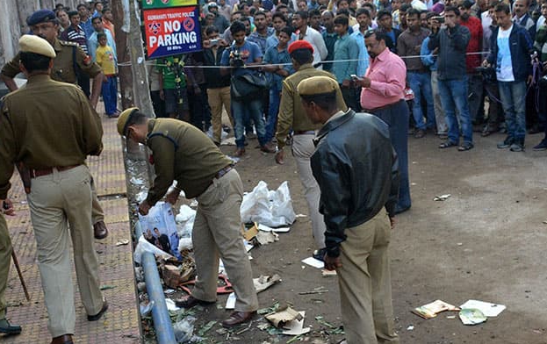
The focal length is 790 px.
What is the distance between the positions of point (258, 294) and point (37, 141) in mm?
2585

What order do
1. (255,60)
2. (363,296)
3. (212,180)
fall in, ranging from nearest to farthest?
1. (363,296)
2. (212,180)
3. (255,60)

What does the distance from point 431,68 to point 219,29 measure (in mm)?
7139

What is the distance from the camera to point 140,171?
11.0 m

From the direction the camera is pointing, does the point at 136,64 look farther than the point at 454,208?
Yes

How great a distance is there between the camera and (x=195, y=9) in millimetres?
10103

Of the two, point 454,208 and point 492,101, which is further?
point 492,101

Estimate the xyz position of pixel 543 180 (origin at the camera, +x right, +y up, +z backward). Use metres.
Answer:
(3.14, -0.10, -8.95)

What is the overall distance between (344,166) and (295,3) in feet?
83.9

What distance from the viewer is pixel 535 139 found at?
10837 millimetres

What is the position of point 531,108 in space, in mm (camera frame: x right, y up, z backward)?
(3761, 930, -11232)

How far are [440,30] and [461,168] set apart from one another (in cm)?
206

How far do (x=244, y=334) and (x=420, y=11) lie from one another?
7010 mm

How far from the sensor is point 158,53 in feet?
32.7

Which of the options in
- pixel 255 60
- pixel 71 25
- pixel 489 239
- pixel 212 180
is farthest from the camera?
pixel 71 25

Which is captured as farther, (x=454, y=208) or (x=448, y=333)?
(x=454, y=208)

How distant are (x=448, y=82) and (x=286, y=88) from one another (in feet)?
13.2

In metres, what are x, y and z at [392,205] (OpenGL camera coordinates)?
(0.77, -0.22, -5.09)

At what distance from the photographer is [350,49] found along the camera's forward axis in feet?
35.3

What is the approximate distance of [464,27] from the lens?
34.3 feet

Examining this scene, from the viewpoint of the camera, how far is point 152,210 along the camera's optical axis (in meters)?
7.74

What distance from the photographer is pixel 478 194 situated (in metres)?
8.77

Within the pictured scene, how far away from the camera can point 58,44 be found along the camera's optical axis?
27.6 feet
